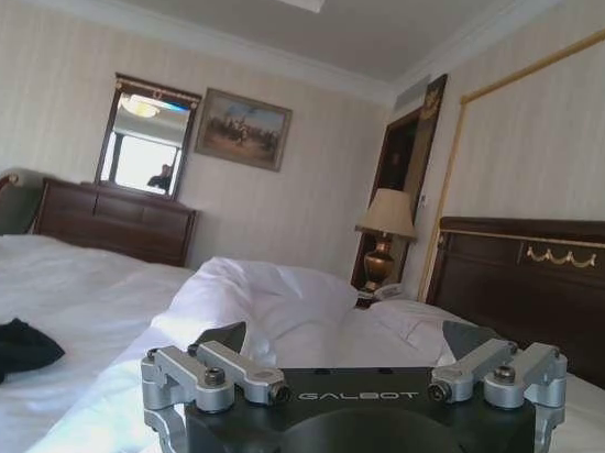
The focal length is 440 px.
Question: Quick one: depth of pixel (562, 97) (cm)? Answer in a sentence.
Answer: Looking through the camera, pixel (562, 97) is about 182.4 cm away.

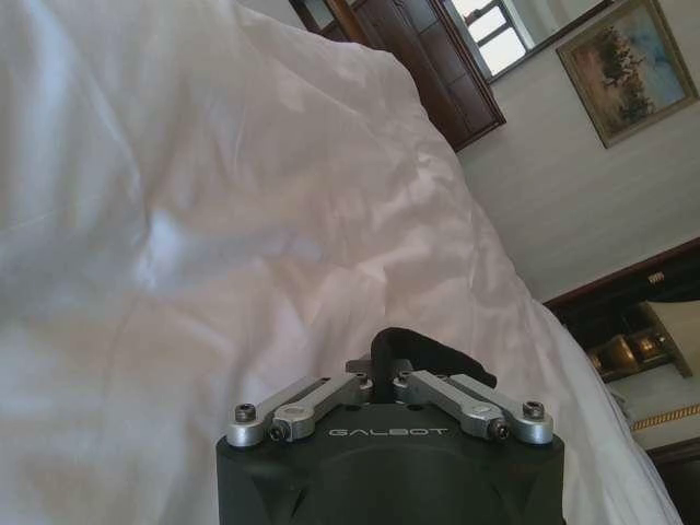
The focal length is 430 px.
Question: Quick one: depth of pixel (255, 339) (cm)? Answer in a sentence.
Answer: Looking through the camera, pixel (255, 339) is about 23.9 cm away.

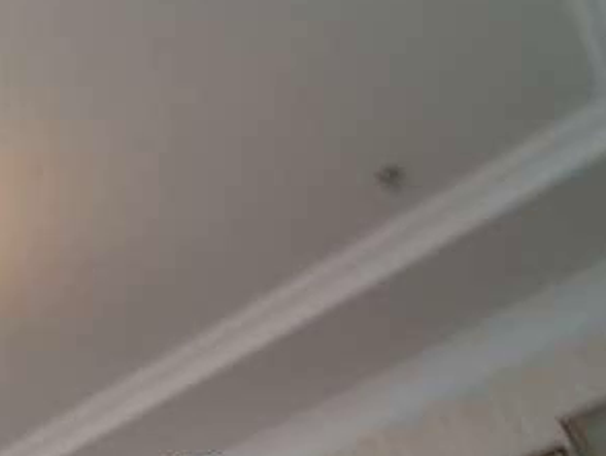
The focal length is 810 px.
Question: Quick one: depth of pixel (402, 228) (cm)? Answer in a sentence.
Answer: Looking through the camera, pixel (402, 228) is about 285.8 cm away.

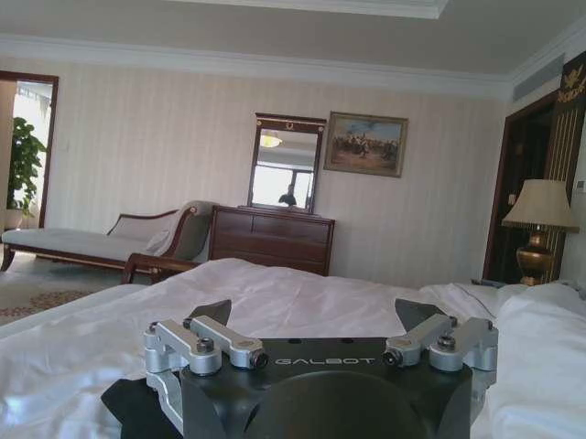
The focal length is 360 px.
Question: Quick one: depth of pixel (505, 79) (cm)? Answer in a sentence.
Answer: Looking through the camera, pixel (505, 79) is about 349.0 cm away.

